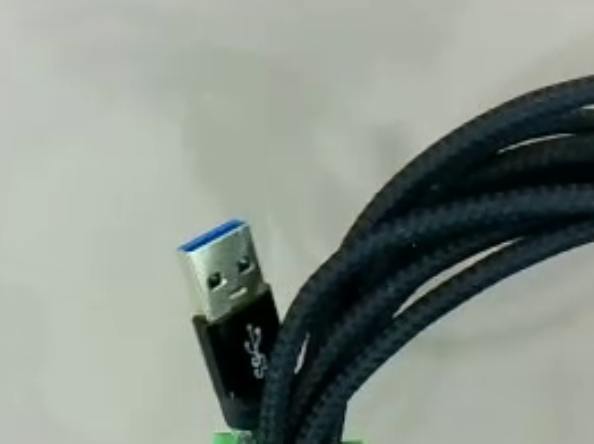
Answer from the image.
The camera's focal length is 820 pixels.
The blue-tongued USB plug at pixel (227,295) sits 13.5 cm from the camera.
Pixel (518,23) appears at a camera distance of 20.7 cm.
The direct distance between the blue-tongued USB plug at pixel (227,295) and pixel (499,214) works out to 4.6 cm.
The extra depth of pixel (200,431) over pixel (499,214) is 9.7 cm.
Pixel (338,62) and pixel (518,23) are 4.9 cm apart.
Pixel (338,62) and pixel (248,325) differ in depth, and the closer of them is pixel (248,325).
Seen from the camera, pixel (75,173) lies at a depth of 20.8 cm.
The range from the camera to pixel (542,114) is 13.1 cm.
